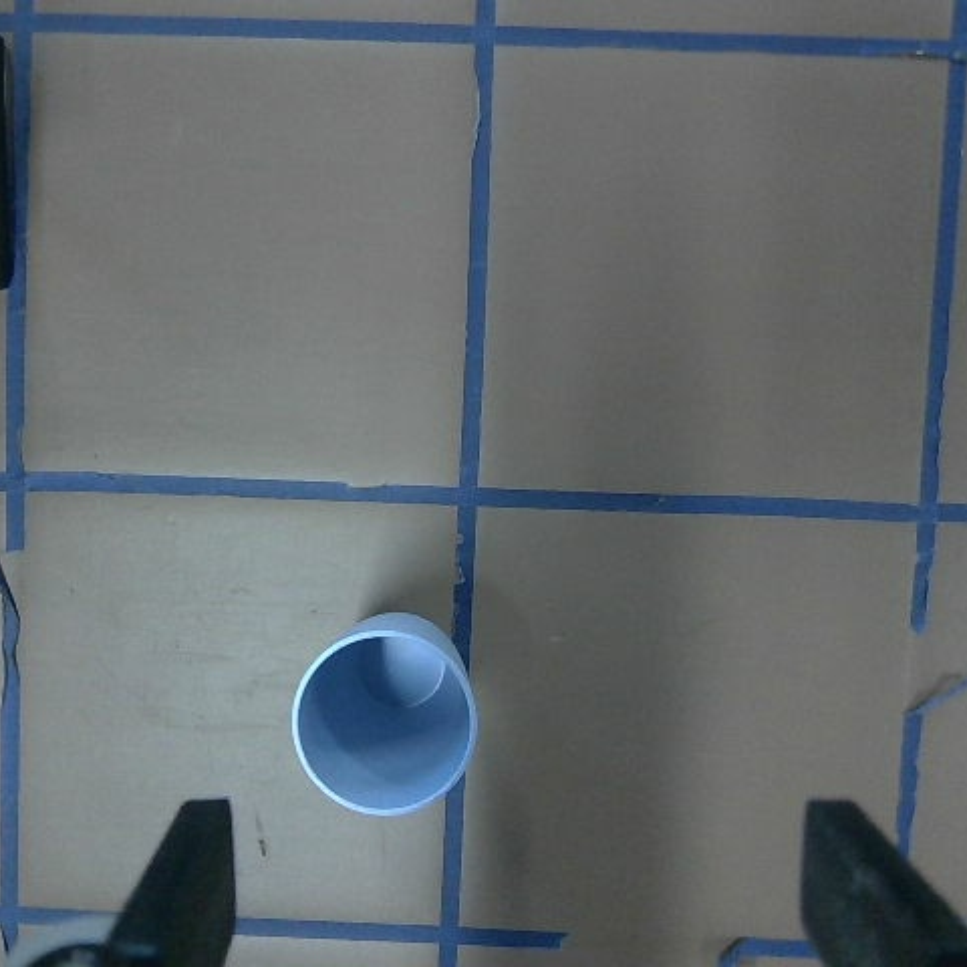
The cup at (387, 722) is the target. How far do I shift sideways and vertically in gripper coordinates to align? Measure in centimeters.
Left: 4.1 centimeters, then down: 10.0 centimeters.
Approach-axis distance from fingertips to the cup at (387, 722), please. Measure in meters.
0.314 meters.
